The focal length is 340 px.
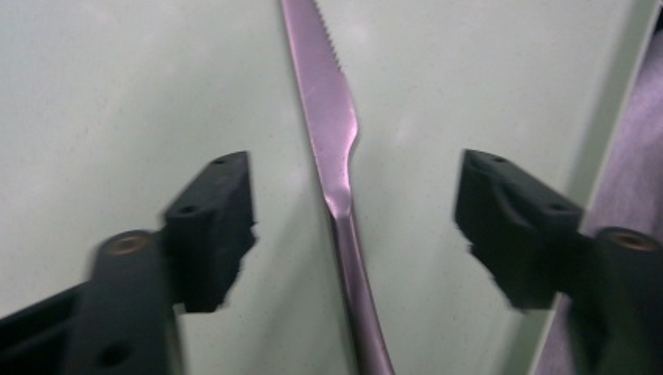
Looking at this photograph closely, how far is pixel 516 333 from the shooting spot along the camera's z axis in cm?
14.7

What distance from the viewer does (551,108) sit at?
6.50 inches

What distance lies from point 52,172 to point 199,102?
0.198 feet

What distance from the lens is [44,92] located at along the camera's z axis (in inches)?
5.10

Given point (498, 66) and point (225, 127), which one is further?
point (498, 66)

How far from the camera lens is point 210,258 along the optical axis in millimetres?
70

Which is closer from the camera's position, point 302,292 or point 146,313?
point 146,313

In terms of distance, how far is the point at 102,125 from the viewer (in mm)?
132

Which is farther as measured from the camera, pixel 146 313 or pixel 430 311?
pixel 430 311

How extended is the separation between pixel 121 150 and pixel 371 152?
101 millimetres

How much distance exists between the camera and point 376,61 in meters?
0.15

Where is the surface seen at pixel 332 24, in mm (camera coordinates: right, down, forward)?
(0, -74, 152)

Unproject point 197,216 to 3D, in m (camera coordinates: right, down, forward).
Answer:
(-0.027, 0.006, 0.068)

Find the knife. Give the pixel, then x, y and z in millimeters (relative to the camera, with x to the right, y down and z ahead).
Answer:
[333, 127], at (1, -26, 147)

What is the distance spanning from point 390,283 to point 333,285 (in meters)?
0.02

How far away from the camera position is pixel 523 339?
0.14 m

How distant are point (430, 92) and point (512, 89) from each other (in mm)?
42

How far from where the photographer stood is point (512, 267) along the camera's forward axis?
0.254 ft
